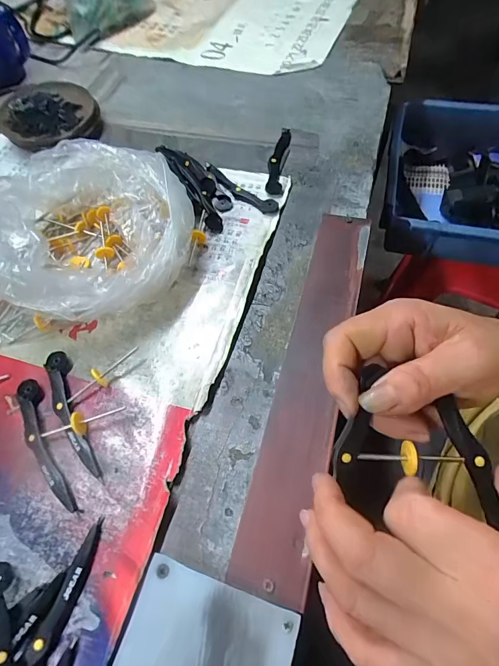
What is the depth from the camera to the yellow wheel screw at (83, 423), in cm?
28.3
